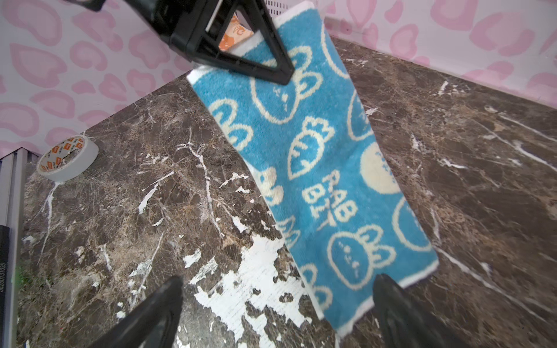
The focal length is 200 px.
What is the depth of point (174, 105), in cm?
43.1
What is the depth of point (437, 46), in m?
0.365
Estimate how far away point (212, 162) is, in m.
0.322
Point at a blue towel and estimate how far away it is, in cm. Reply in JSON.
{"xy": [298, 131], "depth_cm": 17.9}
